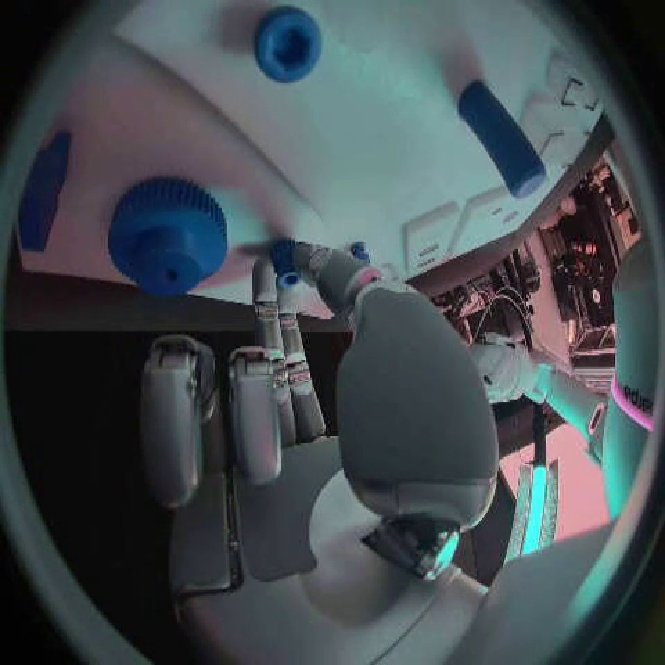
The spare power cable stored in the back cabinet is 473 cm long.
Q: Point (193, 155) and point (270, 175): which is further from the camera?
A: Point (270, 175).
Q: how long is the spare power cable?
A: The spare power cable is 473 cm long.
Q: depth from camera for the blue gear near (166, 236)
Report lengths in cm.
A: 5.6 cm.
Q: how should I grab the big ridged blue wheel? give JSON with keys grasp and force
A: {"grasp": "fingers on opposite sides of the rim or hub", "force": "gentle but firm"}
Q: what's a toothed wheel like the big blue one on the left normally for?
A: Transmitting rotation between shafts
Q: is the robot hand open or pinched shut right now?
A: The thumb and fingertips are closed in a pinch at a small blue part.
